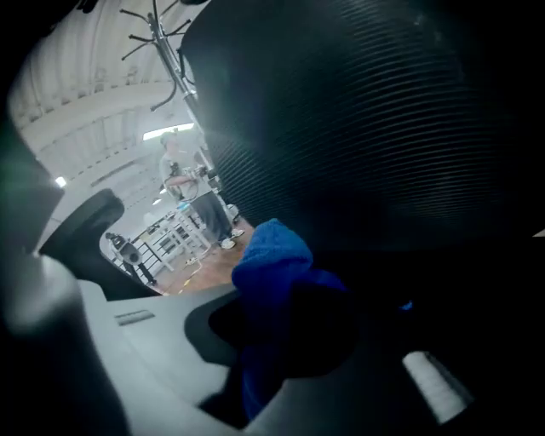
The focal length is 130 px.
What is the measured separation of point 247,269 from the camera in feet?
0.25

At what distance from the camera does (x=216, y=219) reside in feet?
4.99

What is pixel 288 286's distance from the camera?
77 mm

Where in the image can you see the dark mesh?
[383,129]

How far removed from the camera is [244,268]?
0.08 m

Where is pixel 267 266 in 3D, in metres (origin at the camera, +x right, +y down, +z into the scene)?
(-0.004, 0.030, 0.076)

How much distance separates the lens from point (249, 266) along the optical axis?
3.00 inches

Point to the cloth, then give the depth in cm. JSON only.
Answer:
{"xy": [272, 255], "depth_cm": 7.8}

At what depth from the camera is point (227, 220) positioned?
1.68 metres

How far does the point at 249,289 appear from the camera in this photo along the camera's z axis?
75mm

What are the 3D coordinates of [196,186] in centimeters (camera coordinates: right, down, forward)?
(-87.0, -33.8, 127.6)

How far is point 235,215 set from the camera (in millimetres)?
2348
